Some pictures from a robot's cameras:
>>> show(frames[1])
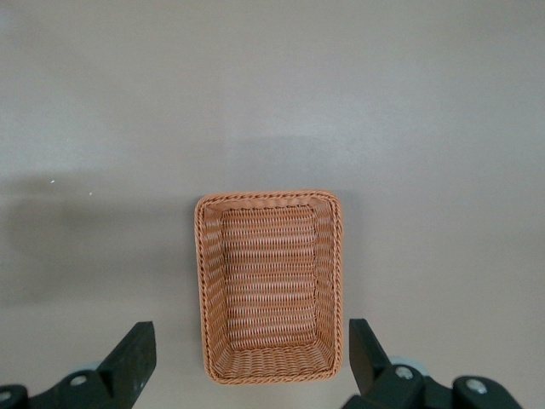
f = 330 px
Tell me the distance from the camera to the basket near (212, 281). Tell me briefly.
The basket near (212, 281) is at a depth of 23 inches.
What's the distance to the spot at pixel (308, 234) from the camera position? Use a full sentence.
Seen from the camera, the spot at pixel (308, 234) lies at a depth of 24 inches.
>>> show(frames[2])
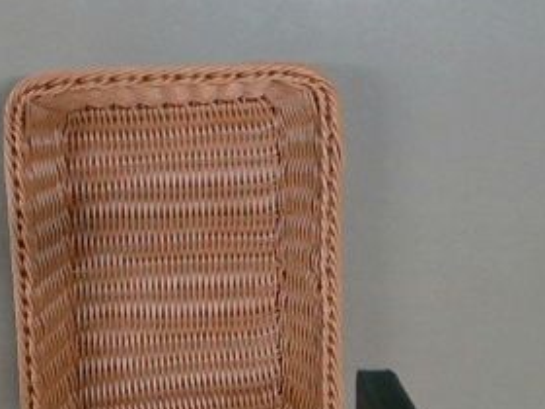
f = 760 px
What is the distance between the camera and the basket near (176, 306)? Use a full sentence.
In this image, the depth of the basket near (176, 306) is roughly 25 inches.
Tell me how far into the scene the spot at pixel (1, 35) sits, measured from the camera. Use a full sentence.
The spot at pixel (1, 35) is at a depth of 22 inches.
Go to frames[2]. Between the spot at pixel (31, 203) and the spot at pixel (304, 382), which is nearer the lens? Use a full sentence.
Of the spot at pixel (304, 382) and the spot at pixel (31, 203), nearest the camera position is the spot at pixel (31, 203).
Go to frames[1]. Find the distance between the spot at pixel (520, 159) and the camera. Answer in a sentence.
The camera's distance to the spot at pixel (520, 159) comes out to 24 inches.
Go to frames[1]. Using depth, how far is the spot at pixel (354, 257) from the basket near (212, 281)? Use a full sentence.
distance from the spot at pixel (354, 257) to the basket near (212, 281) is roughly 10 inches
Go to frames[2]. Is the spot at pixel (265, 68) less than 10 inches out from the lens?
no
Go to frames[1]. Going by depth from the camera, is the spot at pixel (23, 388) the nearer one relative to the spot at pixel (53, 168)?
yes
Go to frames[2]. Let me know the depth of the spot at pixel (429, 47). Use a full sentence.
The estimated depth of the spot at pixel (429, 47) from the camera is 24 inches.
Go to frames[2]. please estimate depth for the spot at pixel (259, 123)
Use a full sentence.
The range from the camera to the spot at pixel (259, 123) is 24 inches.
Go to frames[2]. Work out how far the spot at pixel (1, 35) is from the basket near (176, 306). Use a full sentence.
Taking depth into account, the spot at pixel (1, 35) and the basket near (176, 306) are 10 inches apart.
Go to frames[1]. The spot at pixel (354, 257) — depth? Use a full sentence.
From the lens, the spot at pixel (354, 257) is about 24 inches away.
